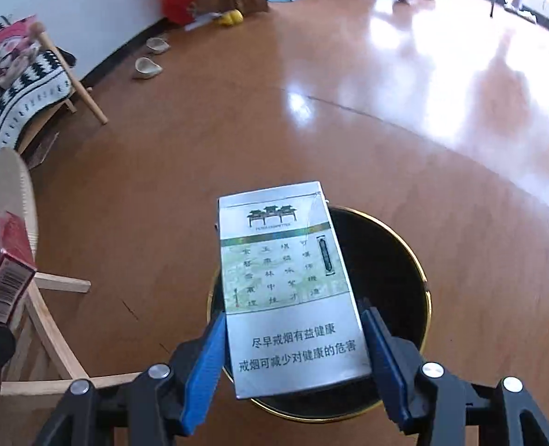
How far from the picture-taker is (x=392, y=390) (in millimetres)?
68

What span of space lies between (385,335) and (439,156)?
693 millimetres

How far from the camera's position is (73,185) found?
934 mm

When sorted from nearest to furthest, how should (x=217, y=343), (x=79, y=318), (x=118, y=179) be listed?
(x=217, y=343) → (x=79, y=318) → (x=118, y=179)

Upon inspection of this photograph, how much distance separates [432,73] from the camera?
0.81 m

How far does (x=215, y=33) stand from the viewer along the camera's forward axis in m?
1.32

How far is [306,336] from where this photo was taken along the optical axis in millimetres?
103

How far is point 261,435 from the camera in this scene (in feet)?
1.37

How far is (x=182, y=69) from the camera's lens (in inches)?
45.49

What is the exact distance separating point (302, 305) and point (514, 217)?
0.69 m

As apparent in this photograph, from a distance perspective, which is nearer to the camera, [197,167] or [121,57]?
[197,167]

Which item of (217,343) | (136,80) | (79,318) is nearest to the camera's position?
(217,343)

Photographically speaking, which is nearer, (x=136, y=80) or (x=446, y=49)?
(x=446, y=49)

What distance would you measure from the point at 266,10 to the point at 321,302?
5.927 feet

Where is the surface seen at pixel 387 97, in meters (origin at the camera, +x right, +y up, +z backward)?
(0.341, 0.399, -0.773)

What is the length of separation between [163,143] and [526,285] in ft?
3.58

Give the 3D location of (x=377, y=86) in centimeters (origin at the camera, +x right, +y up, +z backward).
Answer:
(32.4, 45.0, -80.6)

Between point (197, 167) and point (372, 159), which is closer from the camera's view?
point (372, 159)

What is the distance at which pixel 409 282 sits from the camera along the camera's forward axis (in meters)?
0.28

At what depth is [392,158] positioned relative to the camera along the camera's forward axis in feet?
2.14

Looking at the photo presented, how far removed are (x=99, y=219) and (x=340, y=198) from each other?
2.383 ft

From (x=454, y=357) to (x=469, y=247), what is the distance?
0.23 metres

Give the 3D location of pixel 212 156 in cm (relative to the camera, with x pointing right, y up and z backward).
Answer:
(-17.7, 19.0, -78.3)
